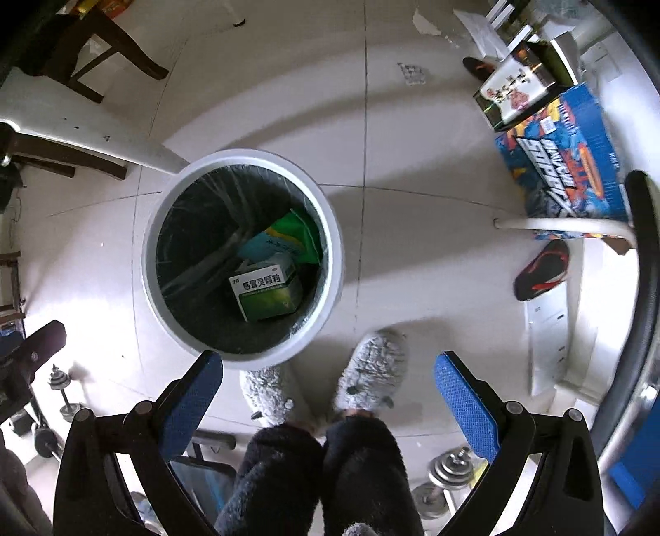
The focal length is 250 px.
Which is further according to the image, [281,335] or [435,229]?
[435,229]

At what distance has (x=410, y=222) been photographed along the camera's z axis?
50.4 centimetres

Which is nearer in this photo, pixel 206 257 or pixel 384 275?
pixel 206 257

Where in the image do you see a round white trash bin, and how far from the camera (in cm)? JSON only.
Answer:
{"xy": [336, 264], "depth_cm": 25.2}

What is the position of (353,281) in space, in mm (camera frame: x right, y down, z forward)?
(53, 1, 521)

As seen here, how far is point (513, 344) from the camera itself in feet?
1.710

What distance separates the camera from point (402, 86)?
0.467 m

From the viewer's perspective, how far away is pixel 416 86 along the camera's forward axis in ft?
1.524

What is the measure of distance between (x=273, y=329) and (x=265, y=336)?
22 mm

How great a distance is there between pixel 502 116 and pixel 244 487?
0.935 m

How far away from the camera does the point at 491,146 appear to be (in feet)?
1.549

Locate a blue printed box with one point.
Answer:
(565,157)

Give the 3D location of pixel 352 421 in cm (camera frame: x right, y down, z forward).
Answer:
(4.5, 26.3, 42.3)

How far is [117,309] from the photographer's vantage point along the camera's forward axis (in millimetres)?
558

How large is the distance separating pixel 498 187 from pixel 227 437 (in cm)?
95.7

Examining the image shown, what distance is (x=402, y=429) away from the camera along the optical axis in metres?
0.555

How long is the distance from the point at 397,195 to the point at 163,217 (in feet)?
1.424

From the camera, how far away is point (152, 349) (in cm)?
56.3
